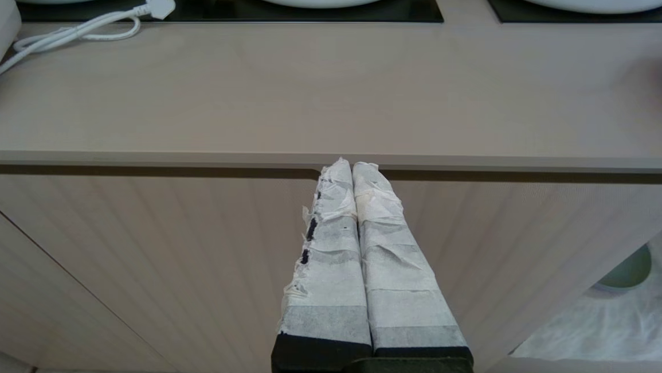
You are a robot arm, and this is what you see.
<question>The cabinet door seen at (153,261) is how far from the camera?</question>
<answer>It's 52.9 centimetres away.</answer>
<question>Of point (242,179) and point (49,275), which has the smaller depth?</question>
<answer>It looks like point (242,179) is nearer.</answer>
<question>For my depth test, please say which of point (528,286) and point (653,361) is the farther object.</question>
<answer>Point (653,361) sits farther back.</answer>
<question>Which is at a greater distance from the camera, point (603,320) or point (23,160)?</question>
<answer>My answer is point (603,320).</answer>
<question>How far are the cabinet door seen at (153,261) and point (528,286) from each other?</question>
<answer>Straight line: 55.3 centimetres.</answer>
<question>what is distance of point (22,326) to the camera</question>
<answer>Roughly 76.7 centimetres from the viewpoint.</answer>
<question>What is the Euclidean distance between point (653,361) and point (23,160)?</question>
<answer>About 116.6 centimetres apart.</answer>
